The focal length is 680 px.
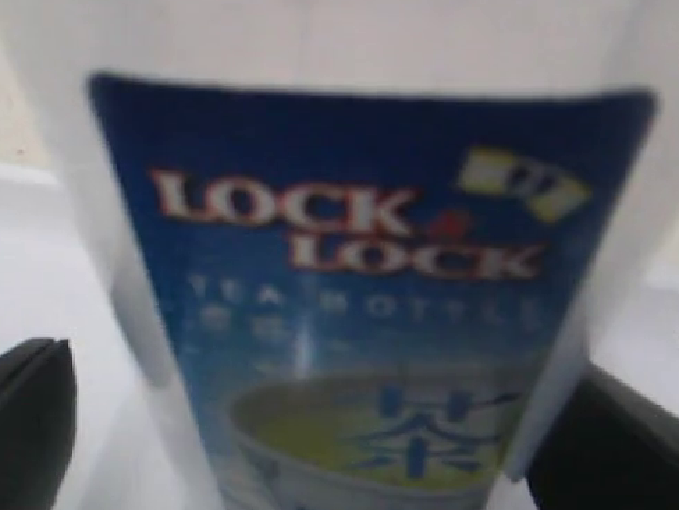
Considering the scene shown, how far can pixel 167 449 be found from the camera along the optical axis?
140 millimetres

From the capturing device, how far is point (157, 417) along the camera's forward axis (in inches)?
5.78

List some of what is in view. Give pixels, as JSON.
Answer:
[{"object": "side label", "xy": [351, 342]}]

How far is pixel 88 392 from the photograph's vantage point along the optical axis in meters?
0.152

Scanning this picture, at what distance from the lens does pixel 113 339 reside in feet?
0.529

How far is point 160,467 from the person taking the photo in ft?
0.462

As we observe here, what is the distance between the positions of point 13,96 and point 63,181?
53 mm

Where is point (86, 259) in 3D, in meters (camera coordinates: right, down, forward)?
(-0.067, 0.001, 0.178)

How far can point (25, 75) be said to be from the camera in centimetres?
23.8

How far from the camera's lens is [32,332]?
0.162 metres

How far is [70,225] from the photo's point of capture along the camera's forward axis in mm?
186

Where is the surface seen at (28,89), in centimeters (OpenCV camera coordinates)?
(-10.9, -5.8, 23.6)

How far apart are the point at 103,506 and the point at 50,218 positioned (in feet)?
0.285
